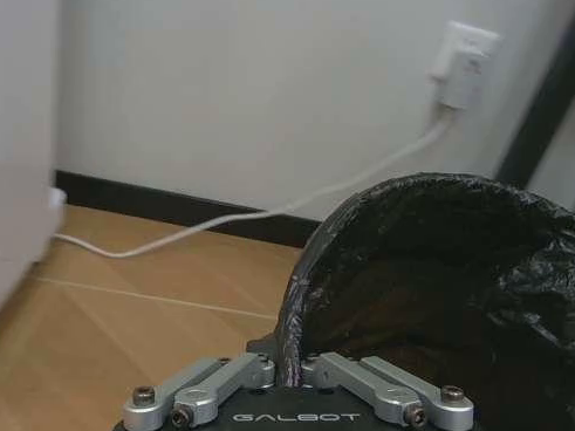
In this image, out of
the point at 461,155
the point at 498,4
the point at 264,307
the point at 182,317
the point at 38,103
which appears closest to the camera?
the point at 38,103

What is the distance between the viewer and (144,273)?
26.77 inches

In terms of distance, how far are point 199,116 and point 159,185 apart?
0.145 meters

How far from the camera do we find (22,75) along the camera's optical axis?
0.429m

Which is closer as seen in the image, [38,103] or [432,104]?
[38,103]

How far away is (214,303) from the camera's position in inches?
26.00

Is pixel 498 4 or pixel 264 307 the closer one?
pixel 264 307

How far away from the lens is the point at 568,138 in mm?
853

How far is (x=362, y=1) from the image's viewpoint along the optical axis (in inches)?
28.58

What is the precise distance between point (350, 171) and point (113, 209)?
16.95 inches

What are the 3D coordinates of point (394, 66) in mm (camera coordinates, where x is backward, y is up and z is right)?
(-770, 240, 170)

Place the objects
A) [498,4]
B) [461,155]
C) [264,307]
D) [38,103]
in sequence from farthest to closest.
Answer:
[461,155] → [498,4] → [264,307] → [38,103]

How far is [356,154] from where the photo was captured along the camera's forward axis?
2.711ft

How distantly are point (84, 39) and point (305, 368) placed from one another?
2.296 ft

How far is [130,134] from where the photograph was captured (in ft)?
2.542

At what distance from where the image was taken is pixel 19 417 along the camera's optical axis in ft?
1.355

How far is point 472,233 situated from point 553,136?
0.540m

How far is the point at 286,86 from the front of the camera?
767 millimetres

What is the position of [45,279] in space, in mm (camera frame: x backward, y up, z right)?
(-606, -87, -331)

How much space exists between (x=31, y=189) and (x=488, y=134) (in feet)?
2.385

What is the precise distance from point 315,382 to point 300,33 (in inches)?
25.85

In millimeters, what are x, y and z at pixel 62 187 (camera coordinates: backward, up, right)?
(-792, 49, -396)

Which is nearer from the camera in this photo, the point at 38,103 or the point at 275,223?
the point at 38,103
